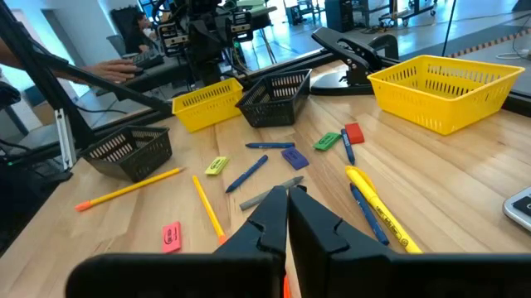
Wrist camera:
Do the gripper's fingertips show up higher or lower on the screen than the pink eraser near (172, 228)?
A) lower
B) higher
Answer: B
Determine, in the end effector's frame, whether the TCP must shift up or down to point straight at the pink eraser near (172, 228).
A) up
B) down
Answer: B
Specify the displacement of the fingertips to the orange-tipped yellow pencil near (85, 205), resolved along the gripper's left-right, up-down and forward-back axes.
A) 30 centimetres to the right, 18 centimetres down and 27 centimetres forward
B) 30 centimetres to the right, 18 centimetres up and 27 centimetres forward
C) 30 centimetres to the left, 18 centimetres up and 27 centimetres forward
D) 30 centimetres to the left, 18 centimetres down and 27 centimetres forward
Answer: D
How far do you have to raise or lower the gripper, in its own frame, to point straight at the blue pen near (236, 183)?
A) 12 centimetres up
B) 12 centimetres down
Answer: B
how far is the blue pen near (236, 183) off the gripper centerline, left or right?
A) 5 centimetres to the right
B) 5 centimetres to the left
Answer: B
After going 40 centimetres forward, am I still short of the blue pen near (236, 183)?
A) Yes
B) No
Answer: B
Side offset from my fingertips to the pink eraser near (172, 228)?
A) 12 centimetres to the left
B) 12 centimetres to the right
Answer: A
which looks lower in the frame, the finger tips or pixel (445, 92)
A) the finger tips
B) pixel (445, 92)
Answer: A
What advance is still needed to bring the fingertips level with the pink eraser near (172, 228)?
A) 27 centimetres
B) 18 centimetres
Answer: B
